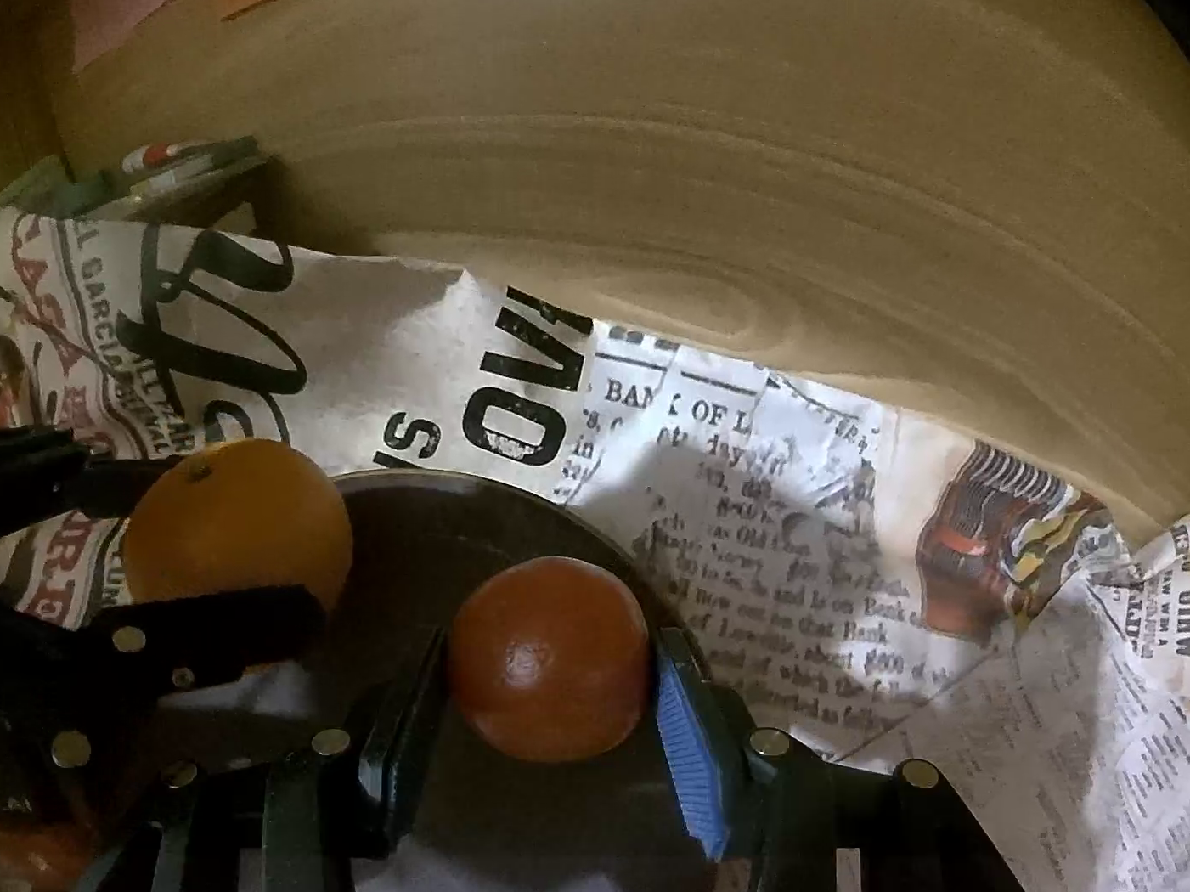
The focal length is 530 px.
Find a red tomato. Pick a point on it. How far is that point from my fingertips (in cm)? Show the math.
Where the fingertips would meet: pixel (549, 659), depth ≈ 12.9 cm
Red tomato: pixel (548, 648), depth ≈ 10.1 cm
Ahead = object depth - fingertip depth = 10.1 - 12.9 = -2.8 cm
Right of the fingertips ≈ -0.1 cm
Down from the fingertips ≈ -1.0 cm
Distance = √(ahead² + right² + down²) = √((-2.8)² + (-0.1)² + (-1.0)²) = 3.0 cm
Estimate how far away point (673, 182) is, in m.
0.153
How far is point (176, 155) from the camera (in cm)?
17.7
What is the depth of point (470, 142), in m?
0.165
